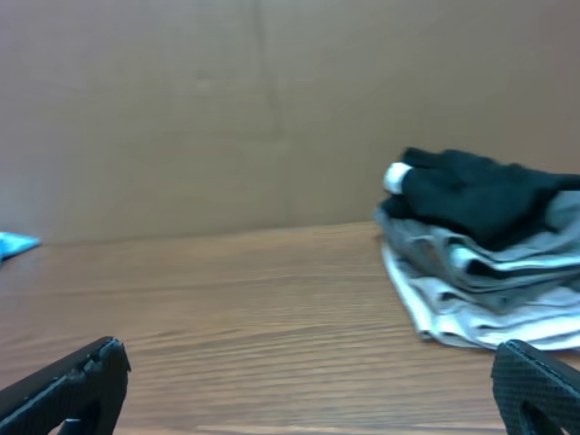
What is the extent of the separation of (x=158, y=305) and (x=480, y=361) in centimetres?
36.9

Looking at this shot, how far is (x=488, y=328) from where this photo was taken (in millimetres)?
338

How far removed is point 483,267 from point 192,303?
33.4cm

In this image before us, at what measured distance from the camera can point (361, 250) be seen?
54.9cm

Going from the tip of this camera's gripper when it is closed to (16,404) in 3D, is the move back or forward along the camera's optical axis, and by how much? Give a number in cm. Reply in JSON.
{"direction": "back", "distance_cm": 3.1}

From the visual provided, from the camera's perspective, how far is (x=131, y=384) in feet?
1.232

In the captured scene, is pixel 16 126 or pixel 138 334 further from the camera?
pixel 16 126

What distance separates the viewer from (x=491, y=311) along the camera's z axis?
0.342m

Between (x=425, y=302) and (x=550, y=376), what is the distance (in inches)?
13.16

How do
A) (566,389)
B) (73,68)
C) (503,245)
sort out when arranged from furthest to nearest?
(73,68)
(503,245)
(566,389)

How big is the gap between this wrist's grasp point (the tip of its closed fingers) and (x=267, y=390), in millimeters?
274

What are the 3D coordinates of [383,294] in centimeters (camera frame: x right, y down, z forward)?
(10.8, 8.8, 44.6)

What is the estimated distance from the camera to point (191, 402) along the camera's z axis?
34.3 cm

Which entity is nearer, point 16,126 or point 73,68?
point 73,68

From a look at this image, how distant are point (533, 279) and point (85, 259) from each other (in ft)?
2.098

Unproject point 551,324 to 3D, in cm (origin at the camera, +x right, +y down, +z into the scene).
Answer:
(22.5, 9.2, 32.3)

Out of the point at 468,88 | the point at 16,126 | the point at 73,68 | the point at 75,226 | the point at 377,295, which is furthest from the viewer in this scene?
the point at 75,226

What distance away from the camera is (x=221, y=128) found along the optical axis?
61.4 centimetres

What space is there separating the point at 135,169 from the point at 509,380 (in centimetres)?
65.9

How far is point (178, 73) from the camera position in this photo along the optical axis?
0.588 meters

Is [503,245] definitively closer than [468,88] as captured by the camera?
Yes

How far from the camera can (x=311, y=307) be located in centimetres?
44.3

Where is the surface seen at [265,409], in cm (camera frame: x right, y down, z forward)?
(-2.0, 15.8, 32.5)

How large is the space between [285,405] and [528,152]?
50.7cm

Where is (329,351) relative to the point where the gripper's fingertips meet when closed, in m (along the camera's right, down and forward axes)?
(0.034, 0.094, 0.280)

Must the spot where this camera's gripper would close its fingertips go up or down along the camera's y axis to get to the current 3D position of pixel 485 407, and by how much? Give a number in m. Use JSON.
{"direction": "down", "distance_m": 0.111}

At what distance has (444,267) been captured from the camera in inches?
14.14
